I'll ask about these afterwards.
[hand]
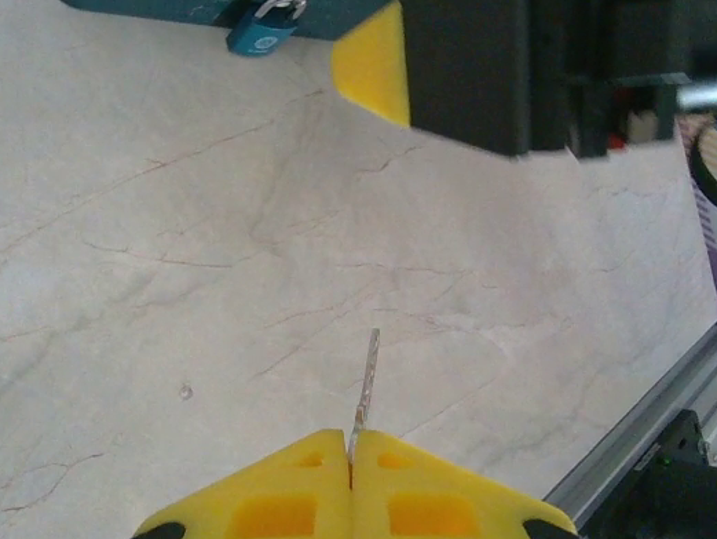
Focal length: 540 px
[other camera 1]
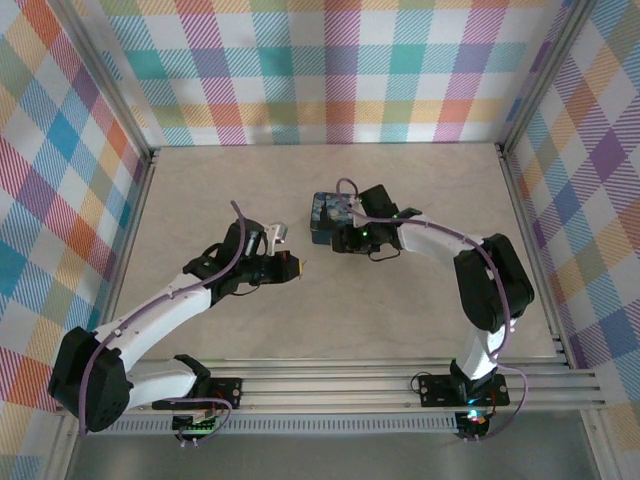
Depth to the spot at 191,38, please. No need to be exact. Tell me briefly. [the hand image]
Depth: 234 millimetres.
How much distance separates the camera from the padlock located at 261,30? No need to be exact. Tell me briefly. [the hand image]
Maybe 231 millimetres.
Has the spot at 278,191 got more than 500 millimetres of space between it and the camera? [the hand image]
No
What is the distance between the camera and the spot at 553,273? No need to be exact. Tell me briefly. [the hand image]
Estimated at 398 millimetres.
